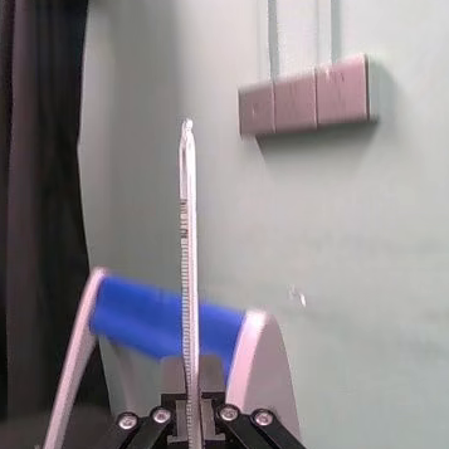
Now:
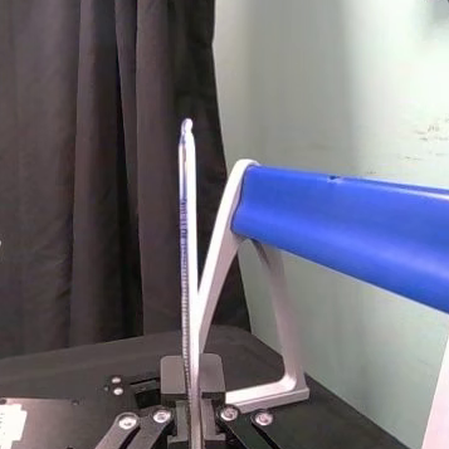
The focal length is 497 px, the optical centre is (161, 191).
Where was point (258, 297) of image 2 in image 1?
[117, 373]
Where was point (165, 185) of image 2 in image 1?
[33, 276]
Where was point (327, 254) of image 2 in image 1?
[158, 351]
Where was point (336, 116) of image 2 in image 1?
[180, 216]
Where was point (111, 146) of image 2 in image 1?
out of view
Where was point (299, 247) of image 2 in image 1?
[140, 344]
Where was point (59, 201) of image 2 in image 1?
out of view
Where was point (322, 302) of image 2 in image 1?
hidden
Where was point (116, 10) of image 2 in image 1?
out of view
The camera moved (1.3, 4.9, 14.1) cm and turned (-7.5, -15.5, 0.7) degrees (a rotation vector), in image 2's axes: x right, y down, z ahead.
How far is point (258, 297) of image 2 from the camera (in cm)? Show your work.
In image 1: (117, 373)
Lens distortion: small
Corrected for the turn = (117, 373) rotated by (7.5, 15.5, -0.7) degrees = (254, 303)
Parallax in y = 303 - 297 = 6 px, too small to triangulate
Depth by eye ~ 120.8 cm
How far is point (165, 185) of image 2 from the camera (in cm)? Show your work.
In image 1: (33, 276)
Lens distortion: small
Corrected for the turn = (33, 276) rotated by (7.5, 15.5, -0.7) degrees = (172, 209)
Parallax in y = 209 - 185 = 24 px
Pixels from centre = 209 - 191 = 18 px
Depth = (focal length * move down - pixels from centre * move ahead) / parallax = (497 * 4.9 - 18 * 14.1) / 24 = (2435.3 - 253.8) / 24 = 2181.5 / 24 = 90.9 cm
